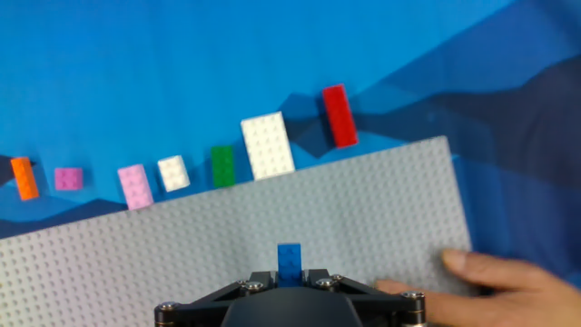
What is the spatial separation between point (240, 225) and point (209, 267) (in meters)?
0.04

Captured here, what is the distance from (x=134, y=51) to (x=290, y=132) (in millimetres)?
137

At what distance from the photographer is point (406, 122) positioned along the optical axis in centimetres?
32.7

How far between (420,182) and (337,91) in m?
0.10

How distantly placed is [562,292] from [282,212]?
0.672ft

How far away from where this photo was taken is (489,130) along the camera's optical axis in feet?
1.08

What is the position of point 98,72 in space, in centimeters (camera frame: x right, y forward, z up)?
(-15.3, 32.2, 7.6)

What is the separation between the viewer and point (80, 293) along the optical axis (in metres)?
0.32

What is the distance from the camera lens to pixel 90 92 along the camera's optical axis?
322mm

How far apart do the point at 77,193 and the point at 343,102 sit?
22.1 cm

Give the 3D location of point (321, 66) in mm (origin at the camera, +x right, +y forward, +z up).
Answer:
(22, 324, 81)

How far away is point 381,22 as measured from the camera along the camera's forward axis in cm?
32.3

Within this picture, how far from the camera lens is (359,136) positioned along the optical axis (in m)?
0.33

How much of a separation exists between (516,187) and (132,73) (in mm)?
318

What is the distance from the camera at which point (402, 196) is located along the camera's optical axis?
32.9cm

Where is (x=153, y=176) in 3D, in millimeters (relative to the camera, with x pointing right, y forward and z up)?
(-111, 326, -6)

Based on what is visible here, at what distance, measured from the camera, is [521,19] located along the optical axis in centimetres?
32.5

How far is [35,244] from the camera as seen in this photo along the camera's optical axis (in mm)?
323
